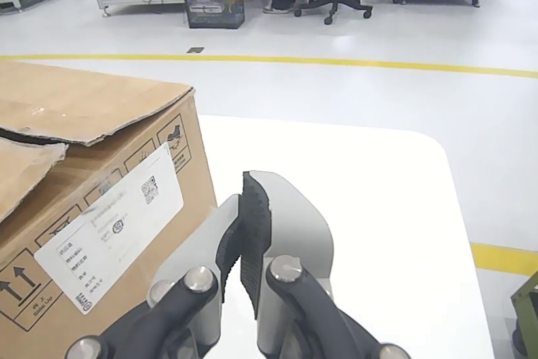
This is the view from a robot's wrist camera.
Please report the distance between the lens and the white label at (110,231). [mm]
That's 229 mm.

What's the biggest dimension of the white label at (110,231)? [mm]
I'd say 120 mm.

